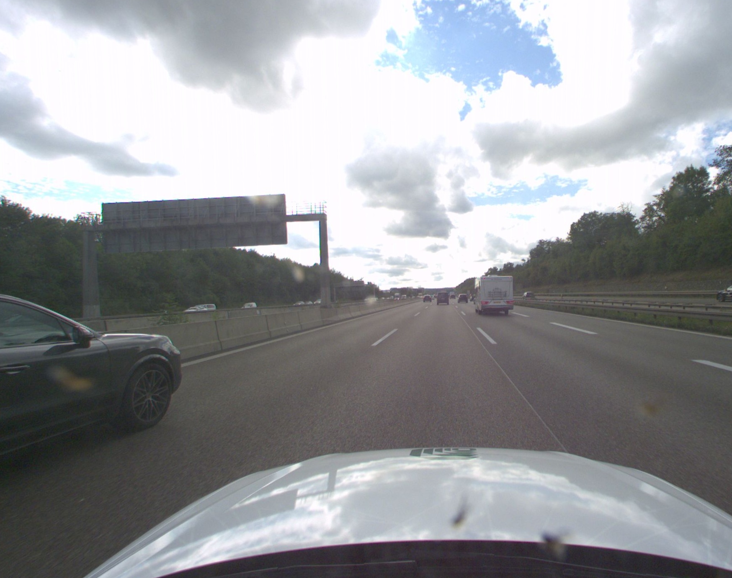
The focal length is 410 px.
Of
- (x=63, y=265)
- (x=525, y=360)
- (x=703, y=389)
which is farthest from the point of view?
(x=63, y=265)

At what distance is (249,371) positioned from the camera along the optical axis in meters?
9.00

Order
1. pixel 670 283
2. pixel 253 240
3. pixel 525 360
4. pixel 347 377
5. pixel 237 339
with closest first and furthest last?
pixel 347 377
pixel 525 360
pixel 237 339
pixel 253 240
pixel 670 283

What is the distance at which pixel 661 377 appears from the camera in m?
6.18

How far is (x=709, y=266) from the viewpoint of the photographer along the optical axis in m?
39.6

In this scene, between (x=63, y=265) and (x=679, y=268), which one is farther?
(x=63, y=265)

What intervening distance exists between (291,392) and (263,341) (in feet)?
28.5

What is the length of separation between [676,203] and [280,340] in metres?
61.4

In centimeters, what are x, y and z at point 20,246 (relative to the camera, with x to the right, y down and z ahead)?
(-4055, -496, 5715)

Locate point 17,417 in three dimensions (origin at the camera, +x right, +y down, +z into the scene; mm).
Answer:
(-2797, 1046, 3890)

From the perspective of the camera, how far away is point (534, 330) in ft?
50.7

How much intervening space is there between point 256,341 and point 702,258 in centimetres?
4826

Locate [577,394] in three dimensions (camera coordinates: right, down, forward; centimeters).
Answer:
(307, 153, 545)

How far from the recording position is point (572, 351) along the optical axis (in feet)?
30.8

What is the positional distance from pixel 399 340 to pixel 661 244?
5230 centimetres

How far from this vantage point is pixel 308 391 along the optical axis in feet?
21.9

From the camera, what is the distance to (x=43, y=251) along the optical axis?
6509 cm

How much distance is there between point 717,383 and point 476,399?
3.94m

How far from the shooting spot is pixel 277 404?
6023 millimetres

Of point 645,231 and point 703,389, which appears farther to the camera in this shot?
point 645,231

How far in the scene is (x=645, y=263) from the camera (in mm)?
53271

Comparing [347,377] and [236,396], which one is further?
[347,377]

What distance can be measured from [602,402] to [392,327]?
14.7 metres
